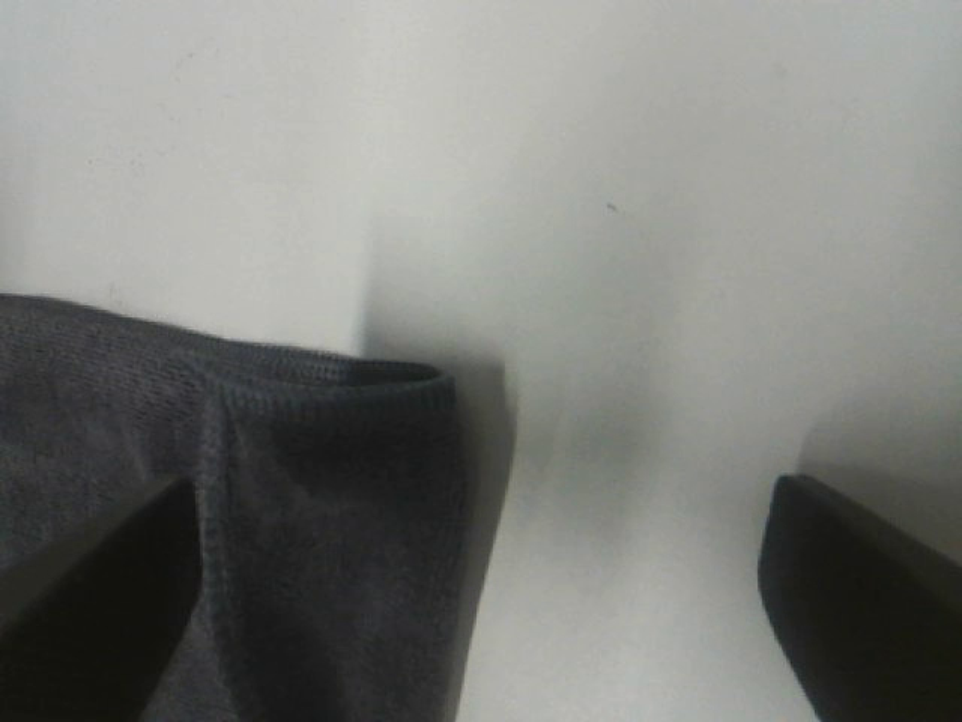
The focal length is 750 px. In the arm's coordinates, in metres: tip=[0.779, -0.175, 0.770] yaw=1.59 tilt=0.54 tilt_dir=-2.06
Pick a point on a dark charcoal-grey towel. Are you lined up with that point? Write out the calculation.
Dark charcoal-grey towel: at (319, 459)
Where the gripper would land: (556, 475)
Gap right in the picture ≈ -0.040 m
Gap up in the picture ≈ 0.004 m
Picture right, in the arm's axes = (cos(yaw), sin(yaw)) = (cos(1.59), sin(1.59)) = (-0.019, 1.000)
Picture up, in the arm's axes = (-sin(yaw), cos(yaw)) = (-1.000, -0.019)
Move = gap right · picture right + gap up · picture up = -0.040 · (-0.019, 1.000) + 0.004 · (-1.000, -0.019) = (-0.003, -0.040) m
Target = tip + move = (0.779, -0.175) + (-0.003, -0.040) = (0.776, -0.215) m
Distance to move = √((-0.003)² + (-0.040)²) = 0.040 m
Lined up (within 0.02 m)? 0.040 ≥ 0.02, so no
